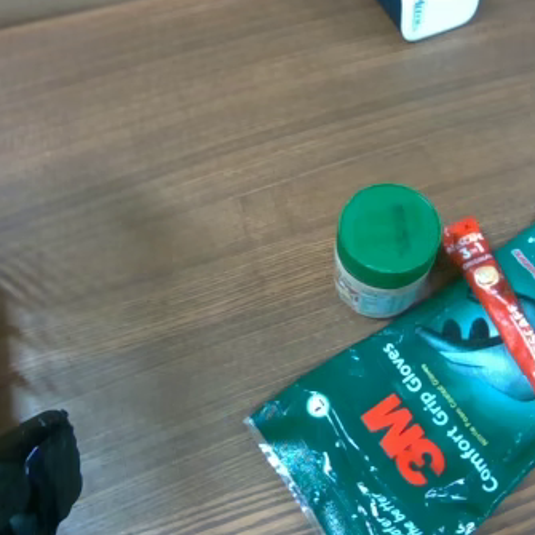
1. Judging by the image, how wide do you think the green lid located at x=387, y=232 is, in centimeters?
Approximately 6.4 cm.
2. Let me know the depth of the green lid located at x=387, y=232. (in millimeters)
Approximately 326 mm.
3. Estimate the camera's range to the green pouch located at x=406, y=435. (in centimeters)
Approximately 33.4 cm.
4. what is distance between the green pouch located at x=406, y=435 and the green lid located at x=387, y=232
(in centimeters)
Approximately 13.1 cm.
